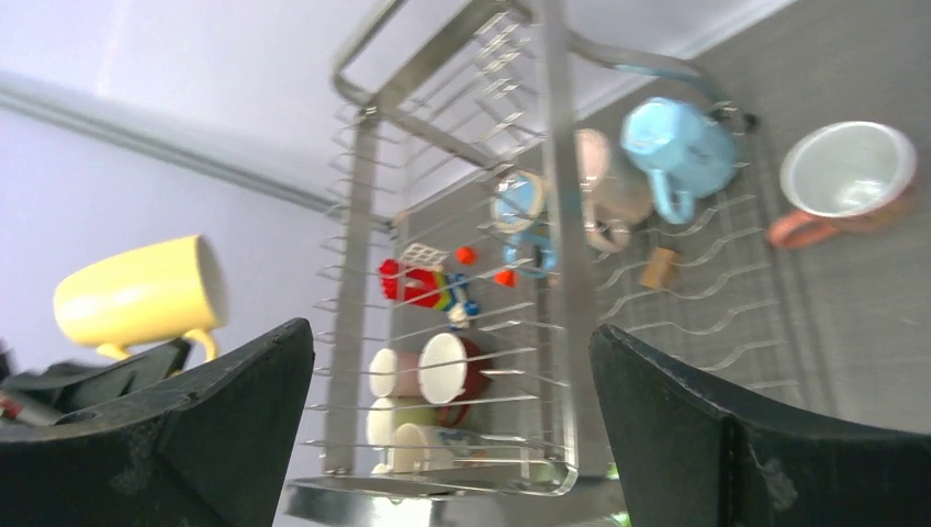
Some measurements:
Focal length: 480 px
<question>which way from the blue mug near 680,147 is the gripper in the image, left or right?</question>
<answer>left</answer>
<question>Select the object closer to the gripper's fingertips: the yellow mug near 146,296 or the salmon mug near 851,164.</question>
<answer>yellow mug</answer>
<question>Taking the blue mug near 680,147 as the starting point, is the yellow mug near 146,296 up or down in the frame?</question>
<answer>down</answer>
